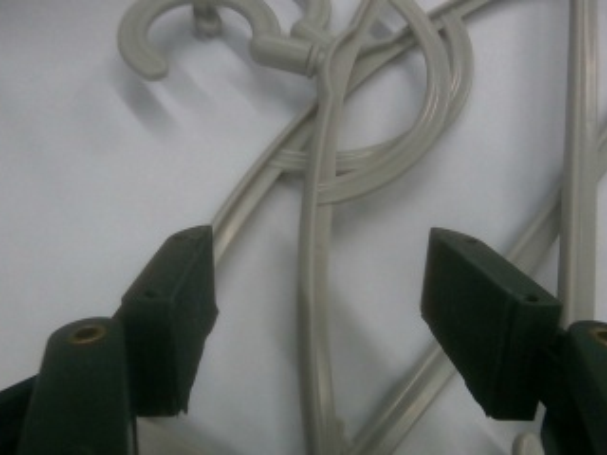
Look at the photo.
Query: Okay, the spot at (x=165, y=177) versus the spot at (x=524, y=357): which one's closer to the camera?
Result: The spot at (x=524, y=357).
Query: Okay, the spot at (x=213, y=421) versus the spot at (x=251, y=154): which one's closer to the camera?
Result: The spot at (x=213, y=421).
Query: Estimate the real-world distance between the spot at (x=497, y=230) and the spot at (x=251, y=154). Measure in cm.
Result: 9.8 centimeters.
Query: For this image, is the spot at (x=422, y=171) less than 30 centimeters away from the camera? Answer yes or no.
Result: Yes.
Query: Please tell me the depth of the spot at (x=403, y=285) as seen from the camera. Measure in cm.
Result: 14.5 centimeters.
Query: distance the spot at (x=165, y=177) and the spot at (x=403, y=285)
Measure in cm.
Result: 9.7 centimeters.
Query: Depth to the spot at (x=497, y=230), please. Measure in cm.
Result: 15.7 centimeters.
